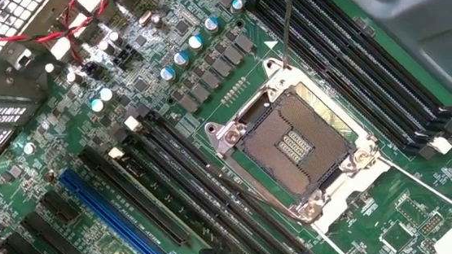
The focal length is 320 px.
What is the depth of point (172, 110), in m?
0.213
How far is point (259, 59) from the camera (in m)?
0.208
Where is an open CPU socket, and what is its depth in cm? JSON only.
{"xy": [297, 143], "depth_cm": 21.1}
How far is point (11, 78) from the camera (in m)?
0.192
